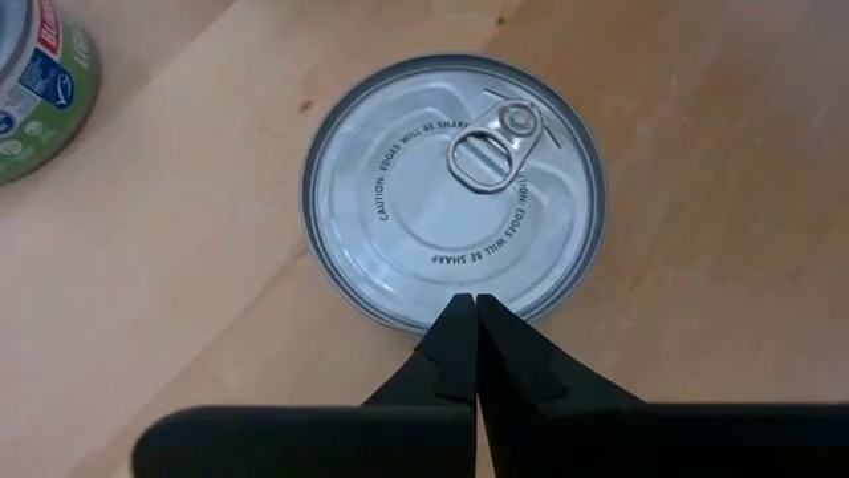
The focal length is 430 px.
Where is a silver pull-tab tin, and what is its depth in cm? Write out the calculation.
Pixel: (451, 187)
Edge pixels: (299, 206), (603, 176)
Span in pixels = √((603 - 299)² + (206 - 176)²) = 305 px
Real span ≈ 9.4 cm
Depth = focal length · real span / span in pixels = 430 · 9.4 / 305 = 13.3 cm
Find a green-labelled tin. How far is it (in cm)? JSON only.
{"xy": [40, 80], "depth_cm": 14.6}
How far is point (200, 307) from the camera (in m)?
0.147
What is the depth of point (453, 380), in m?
0.064
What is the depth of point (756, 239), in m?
0.152
